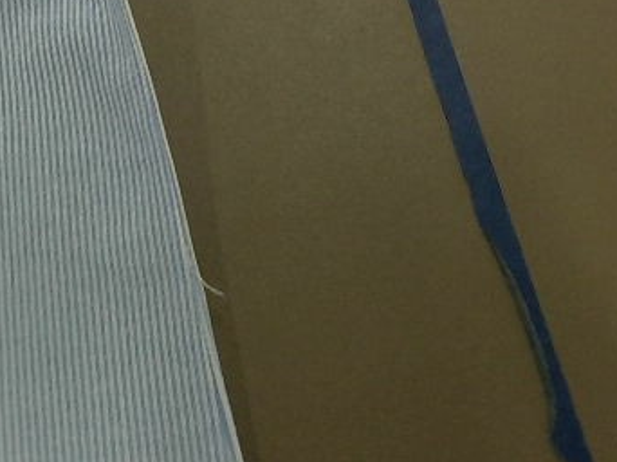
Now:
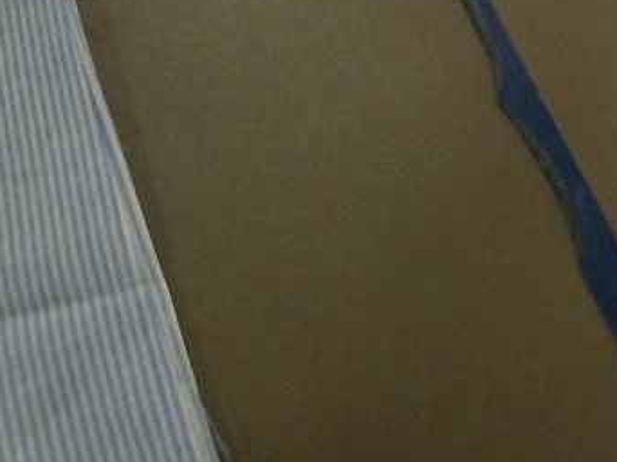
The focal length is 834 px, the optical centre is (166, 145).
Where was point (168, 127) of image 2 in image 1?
[276, 417]
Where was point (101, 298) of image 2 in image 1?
out of view
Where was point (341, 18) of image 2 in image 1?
[427, 335]
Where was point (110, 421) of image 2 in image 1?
out of view
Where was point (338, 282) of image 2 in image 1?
out of view
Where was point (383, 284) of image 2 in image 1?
out of view
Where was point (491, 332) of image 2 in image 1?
out of view
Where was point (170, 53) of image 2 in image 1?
[280, 346]
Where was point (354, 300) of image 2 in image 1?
out of view
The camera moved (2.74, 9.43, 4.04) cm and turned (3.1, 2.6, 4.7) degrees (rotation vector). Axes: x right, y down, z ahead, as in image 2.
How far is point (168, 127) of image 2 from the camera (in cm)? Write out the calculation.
Same point in image 1: (276, 417)
Lens distortion: small
With the camera's turn undone = (276, 417) rotated by (-3.1, -2.6, -4.7) degrees = (263, 458)
Shift in y = 458 - 127 = 331 px
Pixels from centre = 458 - 145 = 313 px
Depth = (focal length × move down - pixels from centre × move ahead) / shift = (834 × 9.43 - 313 × 4.04) / 331 = (7864.62 - 1264.52) / 331 = 6600.1 / 331 = 19.9 cm
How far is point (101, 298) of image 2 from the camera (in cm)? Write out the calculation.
Same point in image 1: out of view, so can't triangulate
Estimated depth ≈ 18.2 cm
